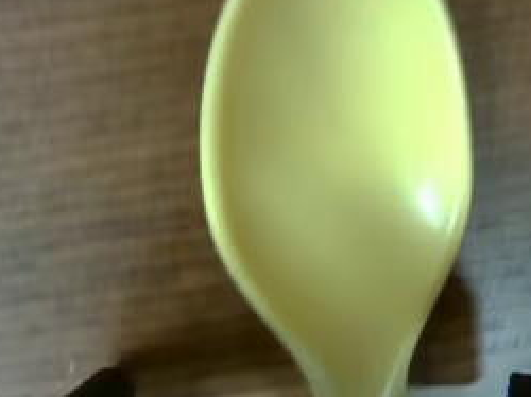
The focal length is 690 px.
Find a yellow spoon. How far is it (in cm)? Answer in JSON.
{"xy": [336, 128], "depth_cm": 8.2}
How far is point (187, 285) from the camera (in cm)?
9.4
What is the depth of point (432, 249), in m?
0.086
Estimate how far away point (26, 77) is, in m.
0.084
